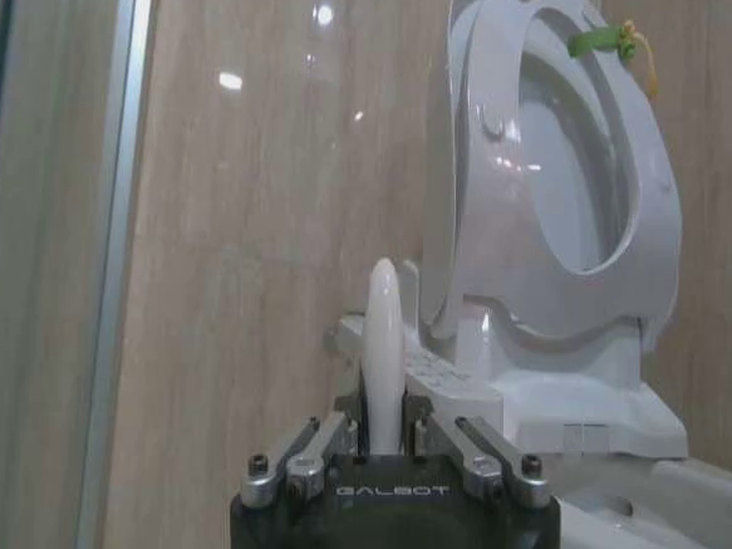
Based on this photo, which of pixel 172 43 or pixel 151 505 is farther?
pixel 172 43

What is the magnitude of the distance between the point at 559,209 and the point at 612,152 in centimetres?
10.0

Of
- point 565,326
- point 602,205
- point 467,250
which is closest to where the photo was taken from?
point 467,250

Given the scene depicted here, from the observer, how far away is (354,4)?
0.89 m

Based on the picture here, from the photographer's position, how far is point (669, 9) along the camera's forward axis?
3.183 ft

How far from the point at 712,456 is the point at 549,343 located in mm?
540

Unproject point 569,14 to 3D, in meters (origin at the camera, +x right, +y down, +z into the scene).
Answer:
(0.317, -0.304, 0.634)

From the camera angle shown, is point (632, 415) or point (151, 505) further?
point (151, 505)

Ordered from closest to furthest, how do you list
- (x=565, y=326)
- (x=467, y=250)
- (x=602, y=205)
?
(x=467, y=250)
(x=565, y=326)
(x=602, y=205)

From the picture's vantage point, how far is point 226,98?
30.73 inches

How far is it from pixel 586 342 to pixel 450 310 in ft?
0.78

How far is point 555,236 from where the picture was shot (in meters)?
0.64

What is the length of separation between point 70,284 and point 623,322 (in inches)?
33.12

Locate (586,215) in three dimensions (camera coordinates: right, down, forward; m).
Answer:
(0.357, -0.072, 0.656)

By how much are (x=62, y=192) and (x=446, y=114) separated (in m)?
0.58

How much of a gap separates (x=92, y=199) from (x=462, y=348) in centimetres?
60.1

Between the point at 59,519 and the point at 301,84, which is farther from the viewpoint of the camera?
the point at 301,84

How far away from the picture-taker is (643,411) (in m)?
0.58

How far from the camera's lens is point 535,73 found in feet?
2.23

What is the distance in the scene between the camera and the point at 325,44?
0.86m

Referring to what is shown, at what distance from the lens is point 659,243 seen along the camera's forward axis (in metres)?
0.59

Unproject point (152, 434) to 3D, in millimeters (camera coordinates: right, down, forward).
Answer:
(-366, 205, 693)

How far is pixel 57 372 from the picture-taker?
0.60 meters
